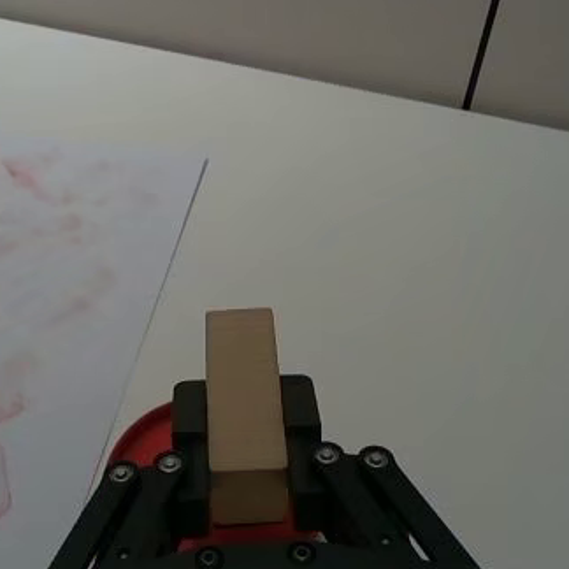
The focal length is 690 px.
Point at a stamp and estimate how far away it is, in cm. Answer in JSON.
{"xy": [244, 404], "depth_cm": 15.6}
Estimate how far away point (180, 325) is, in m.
0.27
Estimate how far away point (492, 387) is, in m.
0.25
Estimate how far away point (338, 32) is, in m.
0.45
